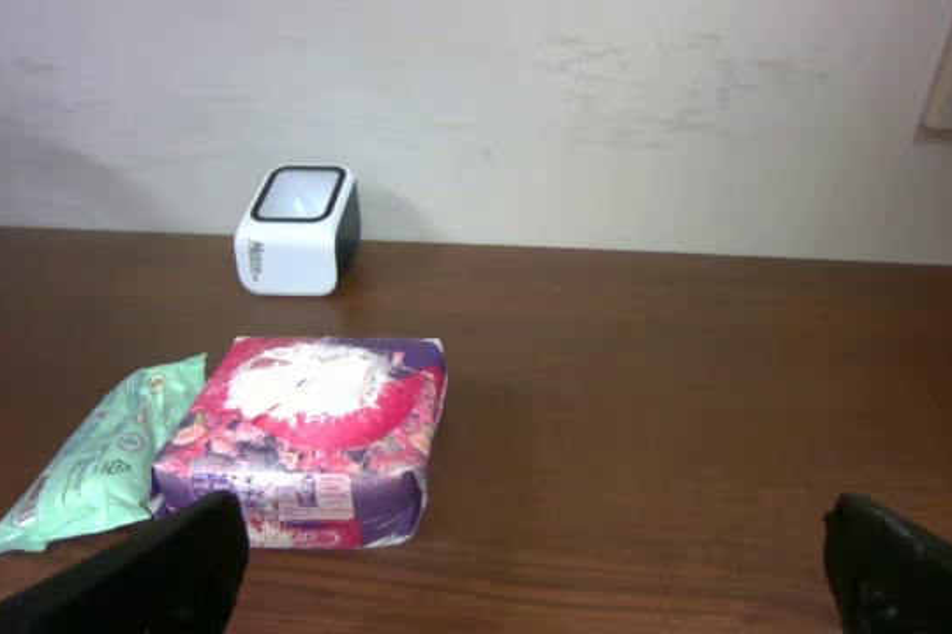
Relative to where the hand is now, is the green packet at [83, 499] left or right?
left
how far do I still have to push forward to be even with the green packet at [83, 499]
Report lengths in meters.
0.137
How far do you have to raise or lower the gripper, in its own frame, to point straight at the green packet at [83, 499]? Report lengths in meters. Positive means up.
-0.123
